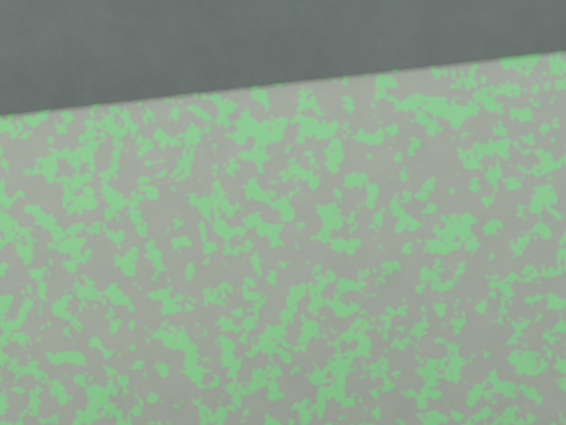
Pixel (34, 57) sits 15.9 cm from the camera.
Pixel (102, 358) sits 16.1 cm from the camera.
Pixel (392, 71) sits 15.2 cm from the camera.
